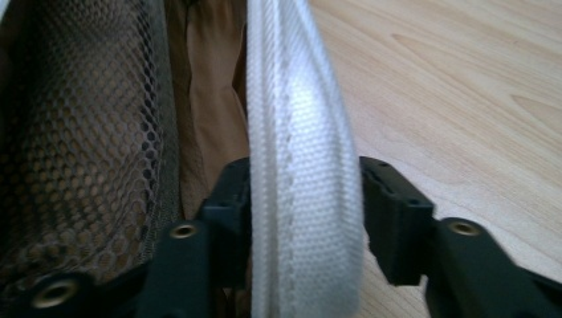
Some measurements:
Input: Would you say point (218, 223) or point (529, 32) is farther from the camera?
A: point (529, 32)
B: point (218, 223)
Output: A
Input: Guess how far point (386, 17) is from the lens.
A: 7.5 in
B: 4.5 in
Output: A
Input: I'd like the distance from the camera to point (495, 85).
A: 23.5 in
B: 6.4 in
C: 12.2 in
D: 45.2 in
Output: B
Input: Is point (499, 35) less than 3 in out from the lens?
A: Yes
B: No
Output: B
Input: Work out how far point (500, 184) is from the camera's viewpoint.
A: 8.5 in
B: 5.5 in
C: 3.5 in
Output: B
Input: How far does the camera sit from point (399, 100)?
A: 6.5 in
B: 1.9 in
C: 2.8 in
D: 4.3 in
Output: A
Input: I need the actual distance from point (499, 35) to point (218, 223), not the on-screen one.
A: 8.1 in
B: 14.6 in
C: 26.5 in
Output: A
